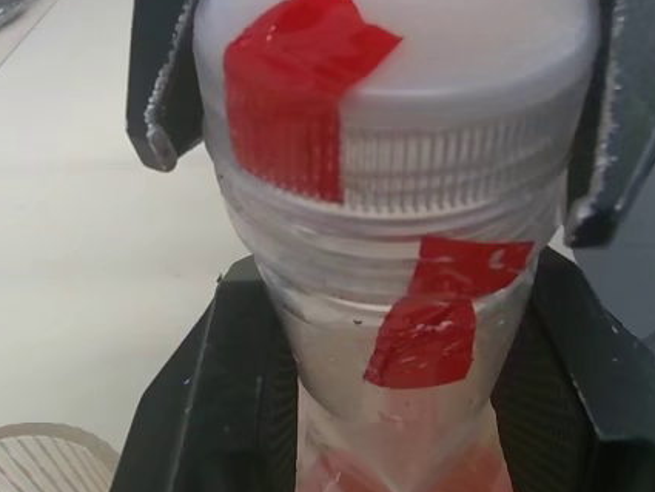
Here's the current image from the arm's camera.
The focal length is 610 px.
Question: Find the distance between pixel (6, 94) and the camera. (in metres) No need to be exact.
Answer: 0.45

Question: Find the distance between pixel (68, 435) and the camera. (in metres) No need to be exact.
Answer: 0.16

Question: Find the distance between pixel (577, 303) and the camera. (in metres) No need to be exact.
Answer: 0.07

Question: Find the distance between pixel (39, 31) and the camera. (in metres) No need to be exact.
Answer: 0.51

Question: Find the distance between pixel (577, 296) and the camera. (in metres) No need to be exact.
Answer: 0.07

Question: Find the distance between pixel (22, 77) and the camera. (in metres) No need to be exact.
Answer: 0.46

